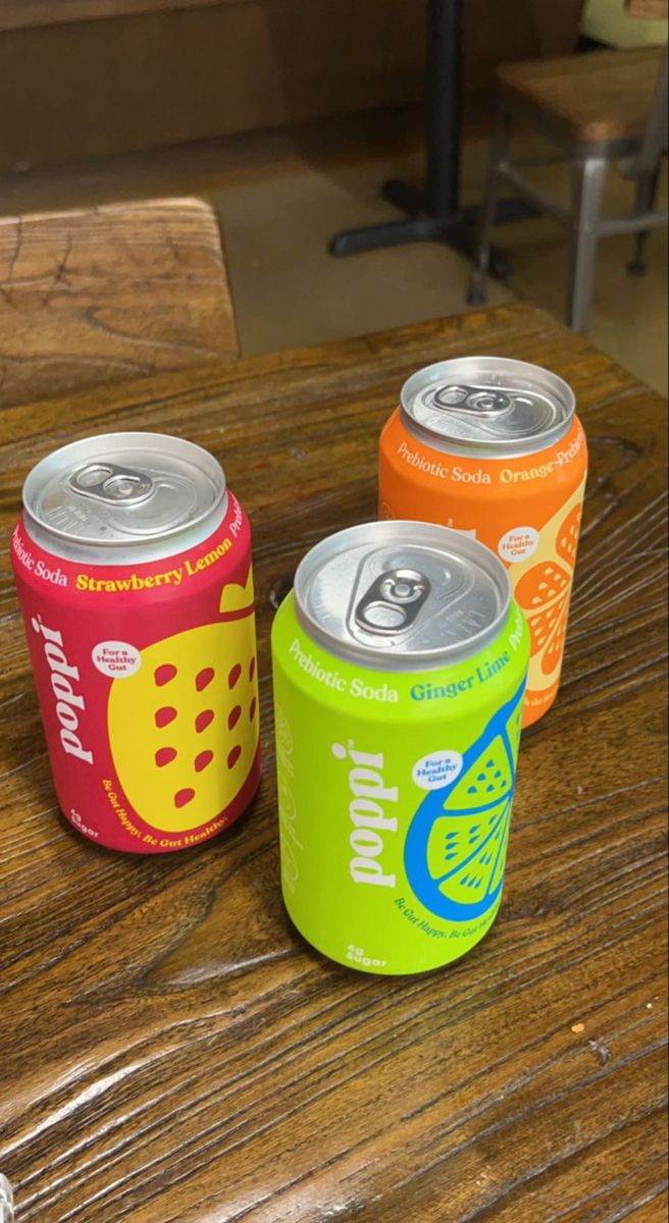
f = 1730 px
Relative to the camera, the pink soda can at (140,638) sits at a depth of 47.9 cm.
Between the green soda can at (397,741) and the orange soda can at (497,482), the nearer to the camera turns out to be the green soda can.
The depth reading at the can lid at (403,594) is 46.7 cm.
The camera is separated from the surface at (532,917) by 53.5 cm.
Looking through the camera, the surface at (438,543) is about 48.8 cm away.
